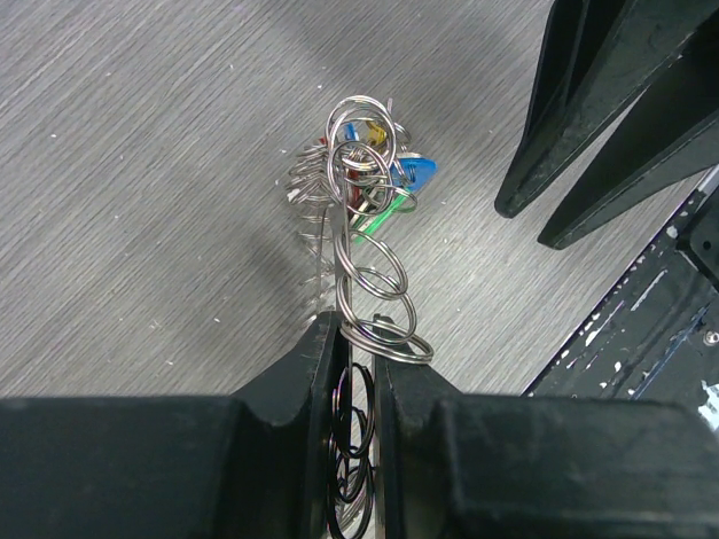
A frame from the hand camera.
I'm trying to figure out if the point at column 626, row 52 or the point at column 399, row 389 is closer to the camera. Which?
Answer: Going with the point at column 399, row 389.
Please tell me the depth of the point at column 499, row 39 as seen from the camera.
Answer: Approximately 28.8 cm.
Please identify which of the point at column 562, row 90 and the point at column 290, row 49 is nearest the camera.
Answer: The point at column 562, row 90, by the look of it.
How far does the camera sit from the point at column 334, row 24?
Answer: 26.7 cm.
